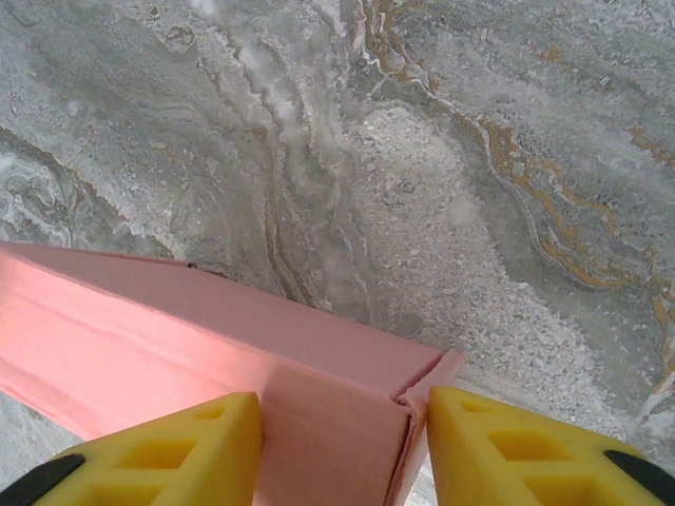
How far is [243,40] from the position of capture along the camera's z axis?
0.747 feet

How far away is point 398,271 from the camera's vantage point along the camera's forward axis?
0.19 metres

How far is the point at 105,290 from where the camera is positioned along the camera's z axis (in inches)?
4.47

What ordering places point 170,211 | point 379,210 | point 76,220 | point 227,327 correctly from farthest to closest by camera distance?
point 76,220
point 170,211
point 379,210
point 227,327

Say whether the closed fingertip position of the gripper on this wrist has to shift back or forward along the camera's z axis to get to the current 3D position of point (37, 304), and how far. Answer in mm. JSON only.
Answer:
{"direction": "forward", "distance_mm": 29}

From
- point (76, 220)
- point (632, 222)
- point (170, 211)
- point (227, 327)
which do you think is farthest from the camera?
point (76, 220)

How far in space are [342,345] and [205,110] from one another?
17.4 cm

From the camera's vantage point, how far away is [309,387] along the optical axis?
87 millimetres

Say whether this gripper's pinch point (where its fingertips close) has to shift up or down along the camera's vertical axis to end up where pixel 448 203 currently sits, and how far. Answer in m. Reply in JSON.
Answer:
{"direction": "up", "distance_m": 0.057}

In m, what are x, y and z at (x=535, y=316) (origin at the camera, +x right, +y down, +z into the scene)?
(0.080, 0.026, 0.166)

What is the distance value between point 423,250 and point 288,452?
0.381 feet

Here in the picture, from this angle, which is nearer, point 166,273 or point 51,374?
point 51,374

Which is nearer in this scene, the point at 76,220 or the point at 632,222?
the point at 632,222

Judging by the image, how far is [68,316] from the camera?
0.12 metres

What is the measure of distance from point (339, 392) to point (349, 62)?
17.2 cm

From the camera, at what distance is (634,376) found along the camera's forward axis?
15.3cm

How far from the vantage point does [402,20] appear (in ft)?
0.64

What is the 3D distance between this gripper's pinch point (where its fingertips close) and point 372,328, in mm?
90

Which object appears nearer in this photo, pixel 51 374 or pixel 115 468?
pixel 115 468

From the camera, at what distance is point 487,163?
0.18 meters

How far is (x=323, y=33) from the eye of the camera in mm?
210

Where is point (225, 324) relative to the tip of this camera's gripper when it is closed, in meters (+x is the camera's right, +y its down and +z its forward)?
(-0.031, -0.016, 0.017)

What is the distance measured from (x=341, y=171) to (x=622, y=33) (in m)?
0.13

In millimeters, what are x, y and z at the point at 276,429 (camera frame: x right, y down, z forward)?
(-14, 39, 90)

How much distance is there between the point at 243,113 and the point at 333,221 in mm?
82

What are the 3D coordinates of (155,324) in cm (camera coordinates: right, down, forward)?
(-4.7, 1.8, 10.4)
